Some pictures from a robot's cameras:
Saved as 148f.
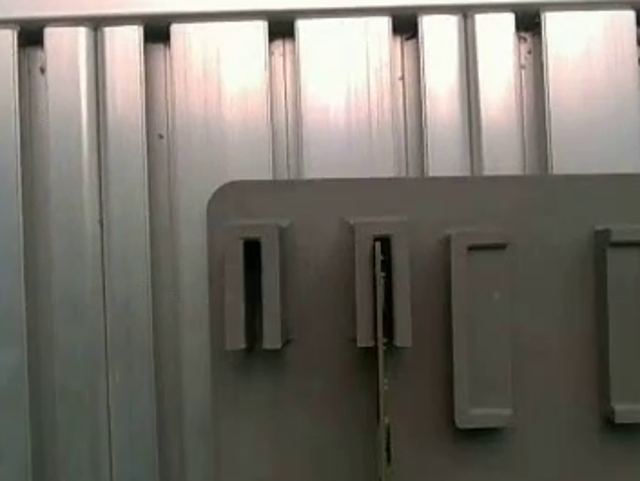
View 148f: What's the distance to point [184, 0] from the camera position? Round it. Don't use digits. twenty-three centimetres
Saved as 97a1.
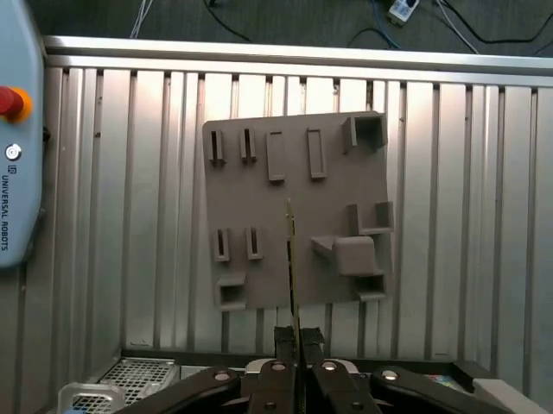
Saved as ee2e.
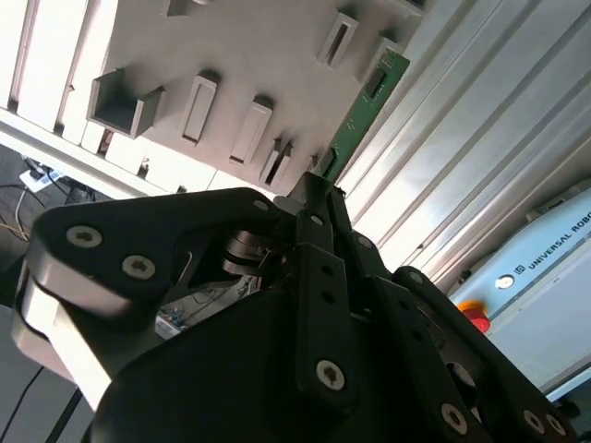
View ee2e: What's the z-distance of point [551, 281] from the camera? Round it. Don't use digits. thirty-five centimetres
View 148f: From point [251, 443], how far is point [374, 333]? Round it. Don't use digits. five centimetres
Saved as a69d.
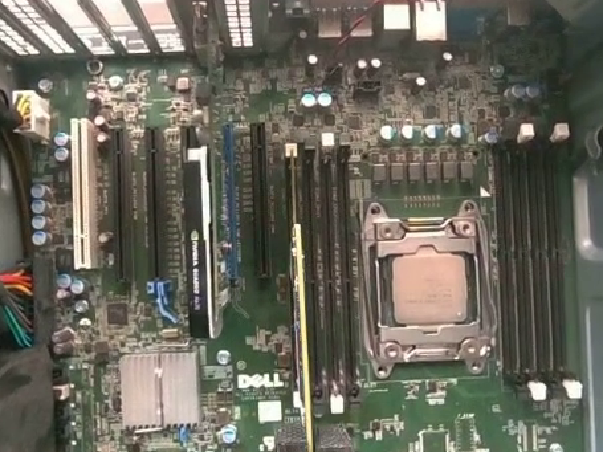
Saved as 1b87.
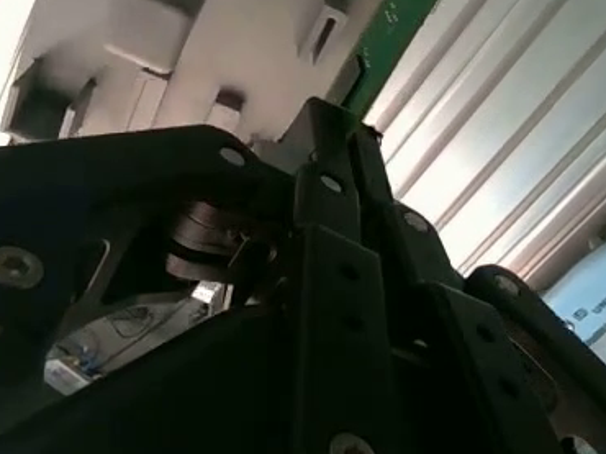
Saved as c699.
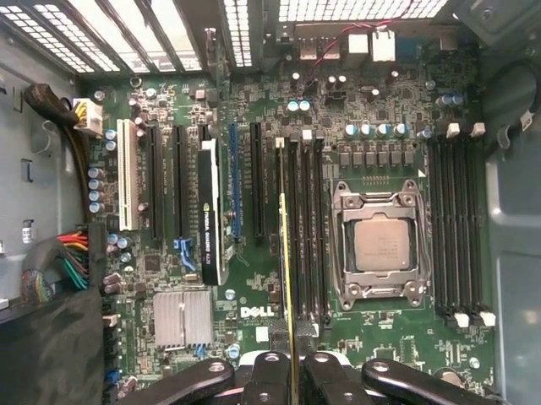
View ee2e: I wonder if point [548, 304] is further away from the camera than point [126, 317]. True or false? true
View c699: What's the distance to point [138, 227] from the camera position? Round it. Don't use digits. twenty-seven centimetres
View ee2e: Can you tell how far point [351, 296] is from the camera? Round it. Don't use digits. eleven centimetres
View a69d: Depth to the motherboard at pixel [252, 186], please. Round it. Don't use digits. thirty-one centimetres
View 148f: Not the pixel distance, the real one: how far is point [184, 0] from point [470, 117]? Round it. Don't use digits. ten centimetres
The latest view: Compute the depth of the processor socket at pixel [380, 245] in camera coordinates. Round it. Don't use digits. twenty-six centimetres
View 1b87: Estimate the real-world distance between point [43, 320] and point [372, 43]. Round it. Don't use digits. twelve centimetres
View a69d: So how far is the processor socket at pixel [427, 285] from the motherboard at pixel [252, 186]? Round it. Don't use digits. twelve centimetres
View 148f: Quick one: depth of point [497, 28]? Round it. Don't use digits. twenty-three centimetres
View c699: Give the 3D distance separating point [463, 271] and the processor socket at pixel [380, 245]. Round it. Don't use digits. seven centimetres
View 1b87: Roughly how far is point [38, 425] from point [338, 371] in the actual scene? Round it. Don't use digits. three centimetres
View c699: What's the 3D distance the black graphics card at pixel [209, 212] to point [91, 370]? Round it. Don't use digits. fourteen centimetres
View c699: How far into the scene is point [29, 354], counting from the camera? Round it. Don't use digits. seventeen centimetres
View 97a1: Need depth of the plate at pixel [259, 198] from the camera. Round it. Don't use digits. thirty-nine centimetres
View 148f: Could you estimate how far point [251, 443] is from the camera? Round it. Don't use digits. twenty-two centimetres
